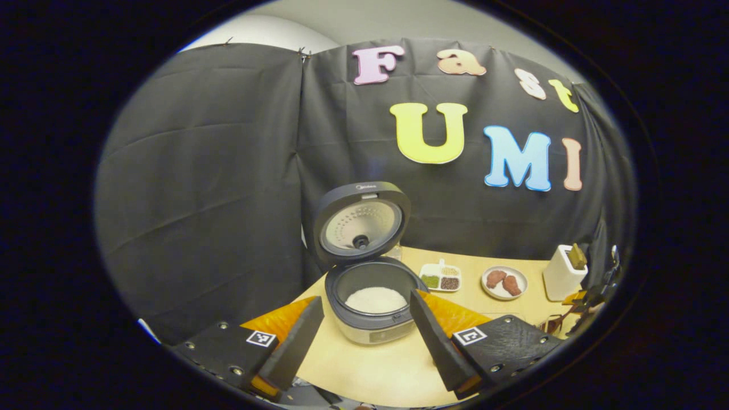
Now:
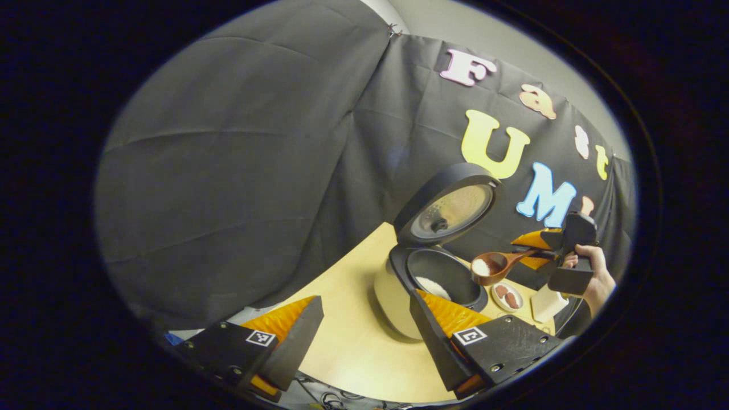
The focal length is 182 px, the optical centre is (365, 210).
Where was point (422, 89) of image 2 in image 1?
[343, 106]
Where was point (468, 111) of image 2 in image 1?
[392, 108]
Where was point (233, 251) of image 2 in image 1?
[245, 294]
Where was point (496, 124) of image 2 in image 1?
[424, 107]
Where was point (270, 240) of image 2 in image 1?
[271, 278]
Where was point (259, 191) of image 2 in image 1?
[245, 244]
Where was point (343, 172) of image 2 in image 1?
[311, 207]
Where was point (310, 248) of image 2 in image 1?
[313, 277]
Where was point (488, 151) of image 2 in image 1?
[426, 138]
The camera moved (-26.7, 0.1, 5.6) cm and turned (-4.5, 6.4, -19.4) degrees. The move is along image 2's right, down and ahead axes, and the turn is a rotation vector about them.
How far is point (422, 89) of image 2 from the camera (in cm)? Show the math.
Match in image 1: (343, 106)
Lens distortion: too large to triangulate
Depth by eye ≈ 69.1 cm
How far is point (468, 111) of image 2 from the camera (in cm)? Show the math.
Match in image 1: (392, 108)
Lens distortion: too large to triangulate
Depth by eye ≈ 64.3 cm
